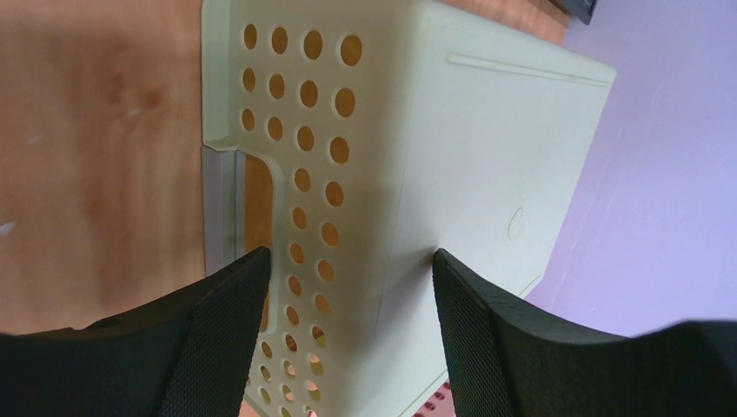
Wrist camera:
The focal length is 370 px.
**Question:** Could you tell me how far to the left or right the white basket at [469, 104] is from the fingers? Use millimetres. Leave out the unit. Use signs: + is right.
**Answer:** 40

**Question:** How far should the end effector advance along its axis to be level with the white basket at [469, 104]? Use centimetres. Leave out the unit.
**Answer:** 2.1

